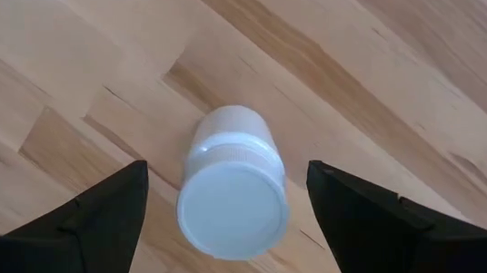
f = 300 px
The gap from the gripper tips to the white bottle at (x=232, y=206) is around 1.9 cm.
